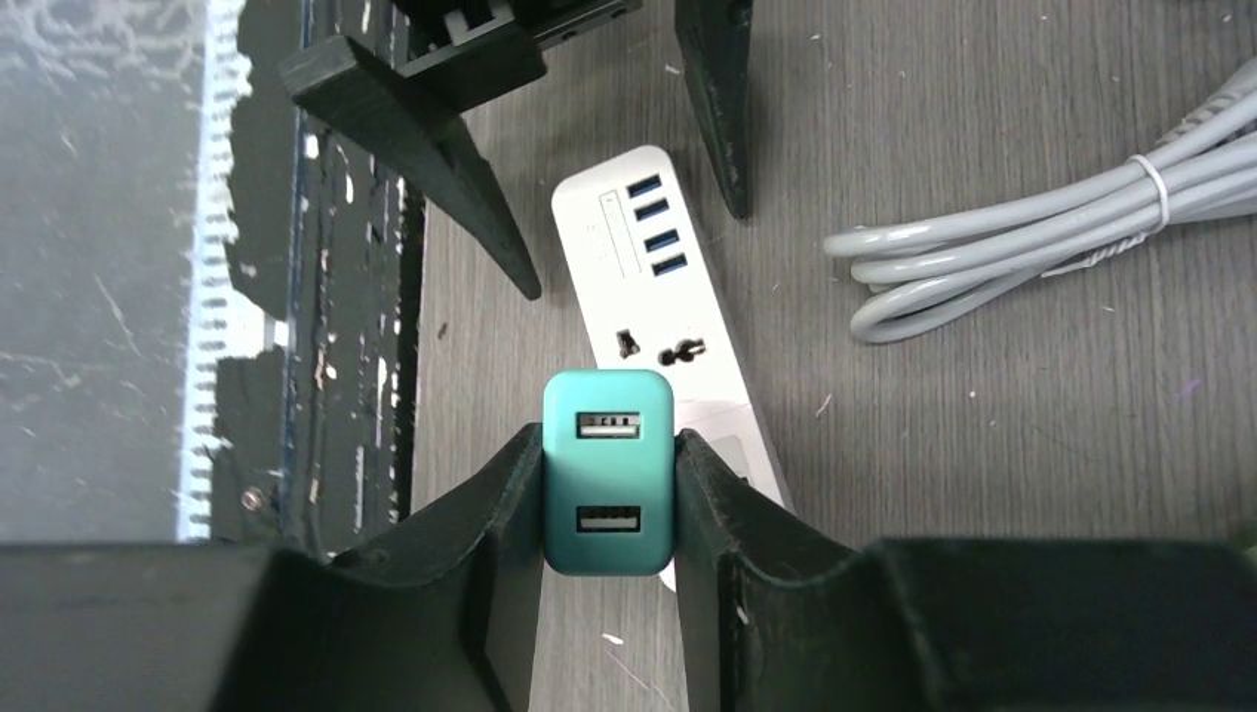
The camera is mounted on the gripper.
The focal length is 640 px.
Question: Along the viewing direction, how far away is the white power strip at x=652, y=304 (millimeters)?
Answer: about 230 millimeters

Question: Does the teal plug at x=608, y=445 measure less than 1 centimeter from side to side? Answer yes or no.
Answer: no

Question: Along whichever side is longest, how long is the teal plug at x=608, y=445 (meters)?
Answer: about 0.040 meters

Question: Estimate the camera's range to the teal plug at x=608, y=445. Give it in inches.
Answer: about 4.8 inches

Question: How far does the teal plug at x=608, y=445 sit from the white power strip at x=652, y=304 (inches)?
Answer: about 4.5 inches

